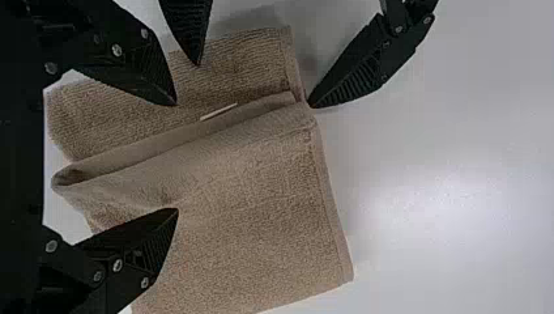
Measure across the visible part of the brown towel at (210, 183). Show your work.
Real size ≈ 20.2 cm
Edge pixels: (89, 220), (321, 151)
Size in pixels = √((321 − 89)² + (220 − 151)²) = 242 px
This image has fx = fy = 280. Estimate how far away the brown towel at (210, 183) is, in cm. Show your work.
Depth = focal length × real size ÷ size in pixels = 280 × 20.2 ÷ 242 = 23.4 cm
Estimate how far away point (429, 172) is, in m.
0.27
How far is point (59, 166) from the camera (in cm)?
23.7
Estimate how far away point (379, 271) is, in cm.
30.5
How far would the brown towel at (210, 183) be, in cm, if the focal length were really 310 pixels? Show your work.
Depth = focal length × real size ÷ size in pixels = 310 × 20.2 ÷ 242 = 25.9 cm
